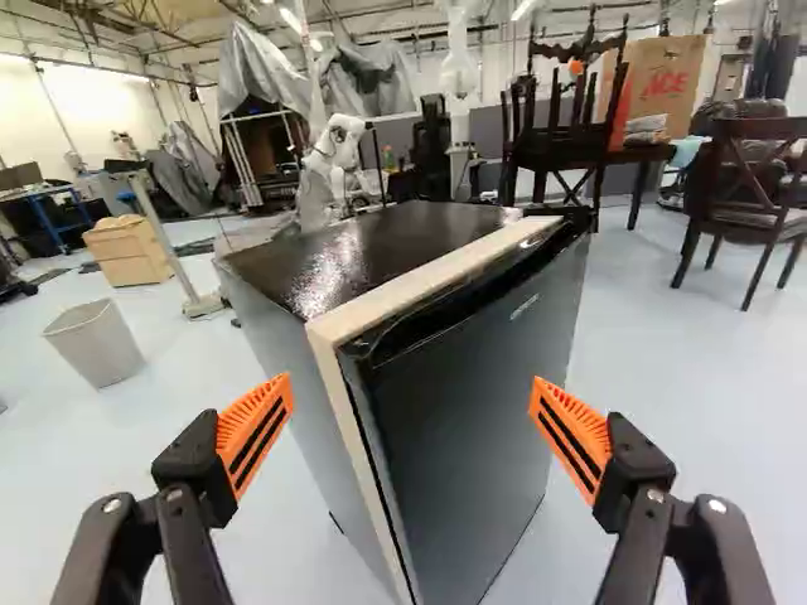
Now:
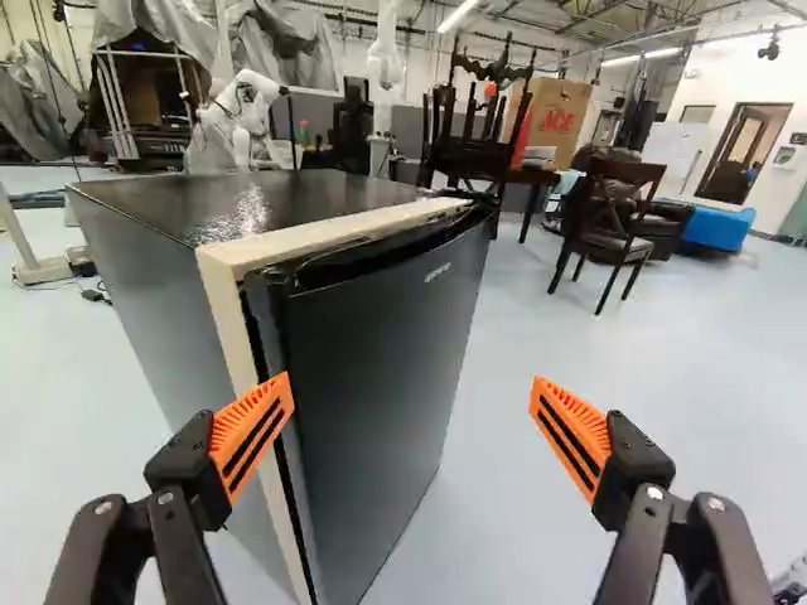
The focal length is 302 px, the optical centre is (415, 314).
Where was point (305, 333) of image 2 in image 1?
[394, 393]
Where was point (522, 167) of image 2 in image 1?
[625, 145]
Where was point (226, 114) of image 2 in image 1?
[324, 156]
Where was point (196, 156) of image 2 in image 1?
[303, 198]
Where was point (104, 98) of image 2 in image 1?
[232, 158]
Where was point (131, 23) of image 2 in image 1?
[244, 92]
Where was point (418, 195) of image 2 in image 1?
[500, 220]
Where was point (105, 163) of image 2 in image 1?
[239, 211]
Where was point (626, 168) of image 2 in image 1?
[765, 125]
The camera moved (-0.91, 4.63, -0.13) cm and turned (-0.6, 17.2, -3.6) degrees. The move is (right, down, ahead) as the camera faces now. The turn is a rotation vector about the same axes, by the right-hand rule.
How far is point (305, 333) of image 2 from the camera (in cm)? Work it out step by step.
Same point in image 1: (394, 393)
Lens distortion: small
Corrected for the turn = (394, 393) rotated by (0.6, -17.2, 3.6) degrees = (293, 391)
Parallax in y = 391 - 333 = 58 px
Pixels from centre = 391 - 314 = 77 px
Depth = (focal length * move down - pixels from centre * move ahead) / parallax = (302 * 4.63 - 77 * (-0.13)) / 58 = (1398.26 - (-10.01)) / 58 = 1408.27 / 58 = 24.3 cm
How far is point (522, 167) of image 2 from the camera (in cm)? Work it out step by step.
Same point in image 1: (625, 145)
Lens distortion: small
Corrected for the turn = (625, 145) rotated by (0.6, -17.2, 3.6) degrees = (520, 174)
Parallax in y = 174 - 167 = 7 px, too small to triangulate
Depth ~ 236.9 cm
